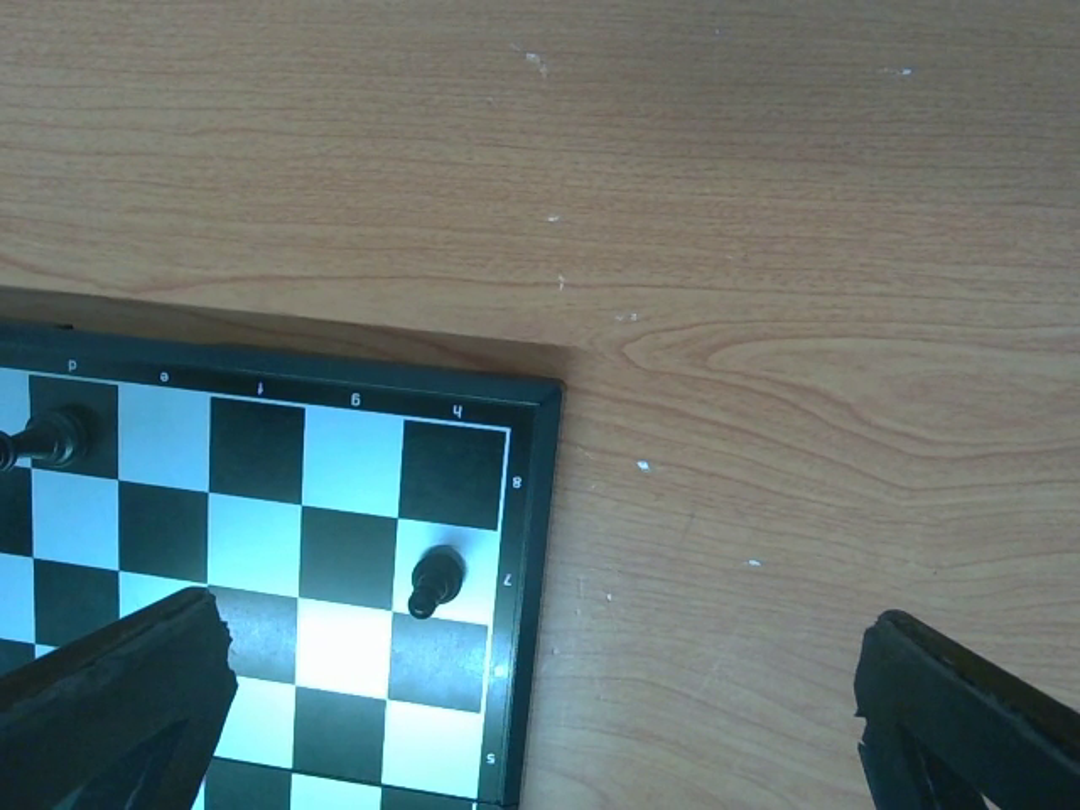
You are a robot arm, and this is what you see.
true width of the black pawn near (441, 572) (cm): 1.5
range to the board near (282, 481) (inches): 8.2
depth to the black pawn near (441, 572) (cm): 20.2
